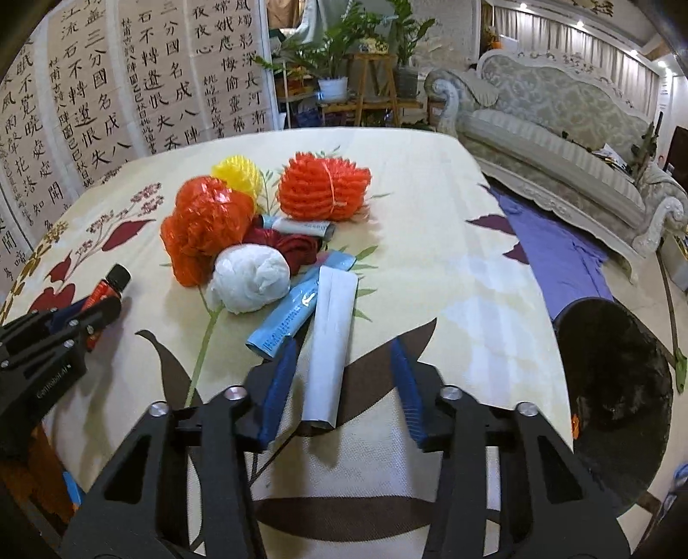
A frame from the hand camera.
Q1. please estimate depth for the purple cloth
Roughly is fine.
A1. 104 centimeters

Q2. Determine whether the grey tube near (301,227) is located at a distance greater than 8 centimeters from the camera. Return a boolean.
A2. true

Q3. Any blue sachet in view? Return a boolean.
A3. true

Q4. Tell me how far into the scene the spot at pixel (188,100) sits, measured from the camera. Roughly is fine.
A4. 73 centimeters

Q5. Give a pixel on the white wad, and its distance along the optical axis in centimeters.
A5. (250,280), 13 centimeters

